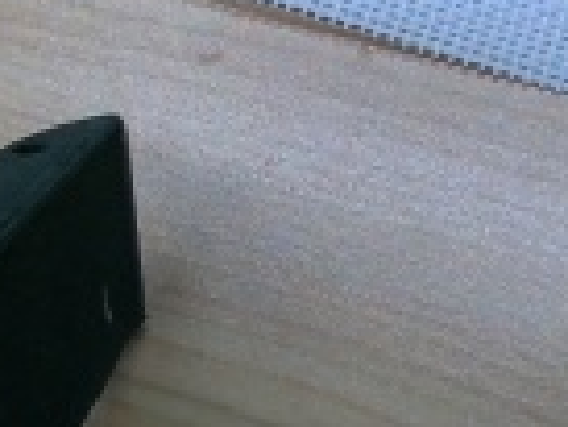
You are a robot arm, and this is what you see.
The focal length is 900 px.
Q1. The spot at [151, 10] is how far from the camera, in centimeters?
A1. 12.1

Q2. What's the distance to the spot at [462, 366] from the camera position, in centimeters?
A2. 9.8

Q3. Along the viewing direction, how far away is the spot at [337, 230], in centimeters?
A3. 10.6

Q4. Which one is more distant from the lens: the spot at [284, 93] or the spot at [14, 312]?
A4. spot at [284, 93]

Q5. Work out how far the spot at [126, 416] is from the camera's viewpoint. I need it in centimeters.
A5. 10.2

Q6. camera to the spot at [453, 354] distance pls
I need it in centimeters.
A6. 9.9

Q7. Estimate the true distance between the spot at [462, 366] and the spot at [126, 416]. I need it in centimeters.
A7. 3.6

